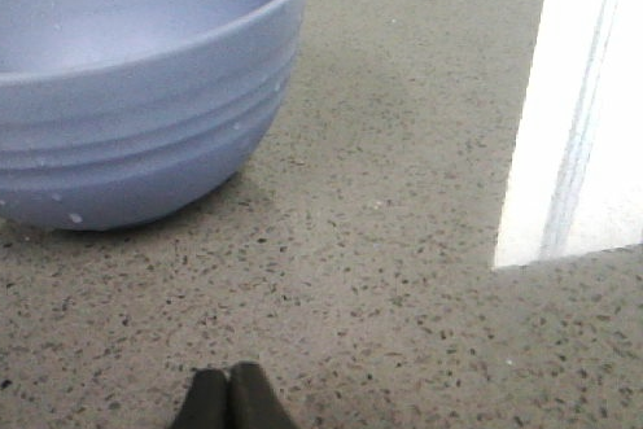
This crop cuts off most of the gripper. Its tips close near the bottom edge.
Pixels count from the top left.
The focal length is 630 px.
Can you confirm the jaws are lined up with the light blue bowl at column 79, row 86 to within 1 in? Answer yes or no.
no
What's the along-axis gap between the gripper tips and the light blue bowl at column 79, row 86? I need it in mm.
About 55 mm, forward only.
